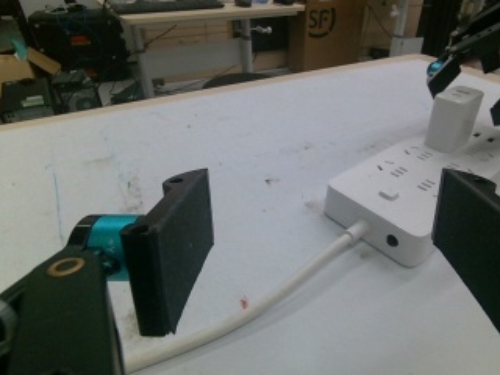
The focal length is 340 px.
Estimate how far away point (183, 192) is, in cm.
8.7
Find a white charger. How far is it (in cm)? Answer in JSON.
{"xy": [455, 107], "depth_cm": 29.0}
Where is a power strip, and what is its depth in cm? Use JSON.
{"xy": [382, 192], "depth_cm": 25.6}
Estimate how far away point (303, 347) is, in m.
0.190
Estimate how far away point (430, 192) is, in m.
0.261
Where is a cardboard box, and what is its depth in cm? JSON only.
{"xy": [327, 27], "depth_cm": 257.5}
